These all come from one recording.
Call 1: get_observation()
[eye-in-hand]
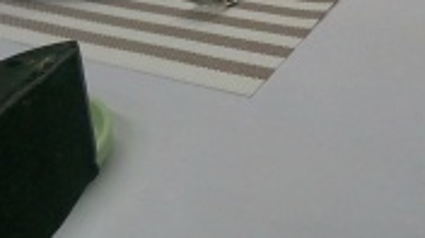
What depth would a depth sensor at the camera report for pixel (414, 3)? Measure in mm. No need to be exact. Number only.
302
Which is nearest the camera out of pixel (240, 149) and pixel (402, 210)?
pixel (402, 210)
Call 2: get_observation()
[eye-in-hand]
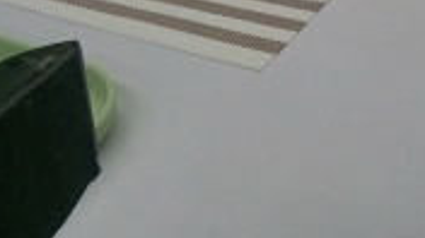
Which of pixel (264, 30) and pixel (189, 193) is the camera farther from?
pixel (264, 30)
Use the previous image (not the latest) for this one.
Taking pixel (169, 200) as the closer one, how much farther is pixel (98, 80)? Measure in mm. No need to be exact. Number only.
78
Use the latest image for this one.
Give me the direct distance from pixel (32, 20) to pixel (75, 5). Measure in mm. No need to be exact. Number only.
24
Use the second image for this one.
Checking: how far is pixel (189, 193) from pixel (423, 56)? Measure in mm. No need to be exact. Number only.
124
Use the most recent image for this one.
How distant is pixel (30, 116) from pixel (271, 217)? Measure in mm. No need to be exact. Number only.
112
